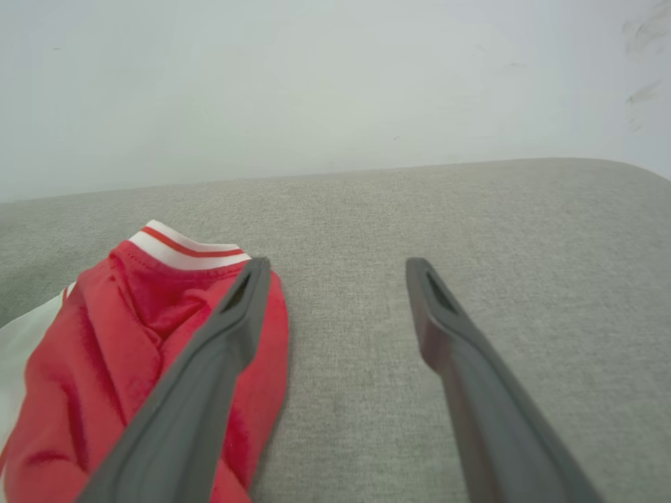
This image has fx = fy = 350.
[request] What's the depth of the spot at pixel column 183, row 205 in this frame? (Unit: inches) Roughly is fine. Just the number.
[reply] 14
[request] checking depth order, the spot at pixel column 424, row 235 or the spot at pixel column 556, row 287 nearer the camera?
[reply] spot at pixel column 556, row 287
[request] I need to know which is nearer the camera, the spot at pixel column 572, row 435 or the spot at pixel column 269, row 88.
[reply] spot at pixel column 572, row 435
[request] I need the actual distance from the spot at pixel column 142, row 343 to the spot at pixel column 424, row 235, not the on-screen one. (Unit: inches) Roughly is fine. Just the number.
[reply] 8
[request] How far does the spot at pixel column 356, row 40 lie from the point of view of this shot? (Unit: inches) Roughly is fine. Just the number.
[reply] 18
